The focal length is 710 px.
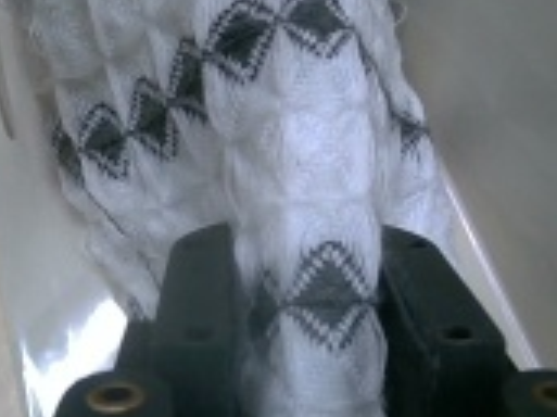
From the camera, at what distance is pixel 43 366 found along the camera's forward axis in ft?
0.362

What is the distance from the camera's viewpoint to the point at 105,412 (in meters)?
0.063

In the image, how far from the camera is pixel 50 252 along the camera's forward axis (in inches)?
4.39

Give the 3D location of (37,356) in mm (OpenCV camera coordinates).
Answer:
(-39, 24, 111)

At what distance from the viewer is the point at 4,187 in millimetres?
125

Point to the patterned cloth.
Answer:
(307, 177)

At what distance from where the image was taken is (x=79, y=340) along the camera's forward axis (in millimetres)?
108

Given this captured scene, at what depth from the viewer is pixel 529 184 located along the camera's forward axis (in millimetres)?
119

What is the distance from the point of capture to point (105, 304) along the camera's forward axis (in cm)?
10.1

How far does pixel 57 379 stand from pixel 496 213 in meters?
0.074

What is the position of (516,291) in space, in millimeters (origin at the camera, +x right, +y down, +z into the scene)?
(38, 13, 115)

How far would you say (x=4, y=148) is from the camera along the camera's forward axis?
129mm
